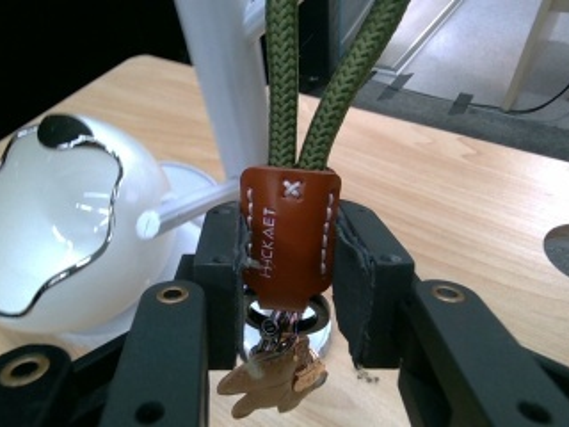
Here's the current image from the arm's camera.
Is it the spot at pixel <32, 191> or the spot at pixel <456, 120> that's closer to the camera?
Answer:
The spot at pixel <32, 191>.
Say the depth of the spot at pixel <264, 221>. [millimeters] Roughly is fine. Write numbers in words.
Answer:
Eighty-seven millimetres.
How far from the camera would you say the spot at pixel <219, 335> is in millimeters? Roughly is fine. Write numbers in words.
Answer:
Seventy-seven millimetres.
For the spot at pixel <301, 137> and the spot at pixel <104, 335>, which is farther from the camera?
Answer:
The spot at pixel <301, 137>.
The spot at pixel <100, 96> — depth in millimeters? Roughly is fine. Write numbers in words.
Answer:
Four hundred sixty-four millimetres.
